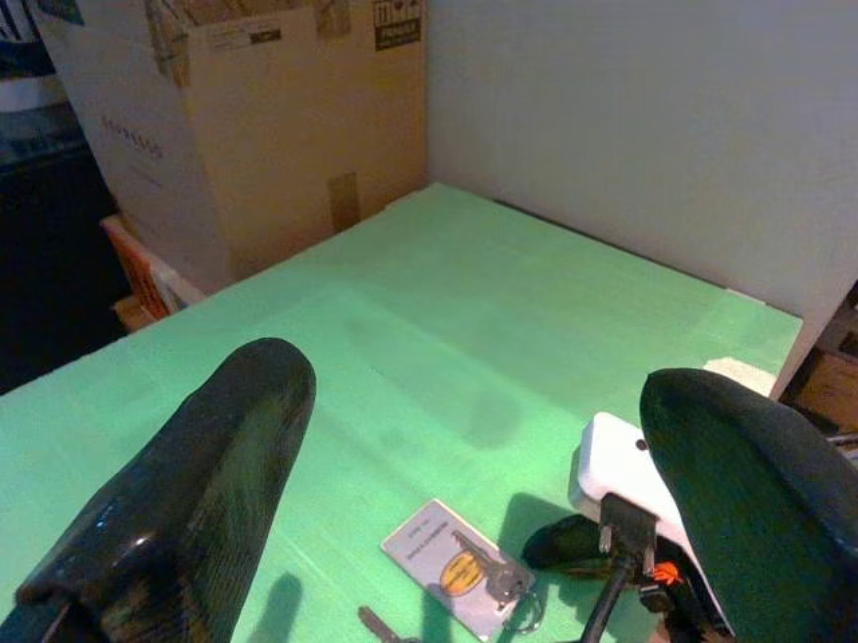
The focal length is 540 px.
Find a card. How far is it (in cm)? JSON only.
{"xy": [424, 545], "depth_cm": 33.1}
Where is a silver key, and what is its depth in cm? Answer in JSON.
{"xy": [370, 619], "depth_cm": 29.7}
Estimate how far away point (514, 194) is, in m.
0.692
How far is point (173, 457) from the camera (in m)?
0.064
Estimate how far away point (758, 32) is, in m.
0.446
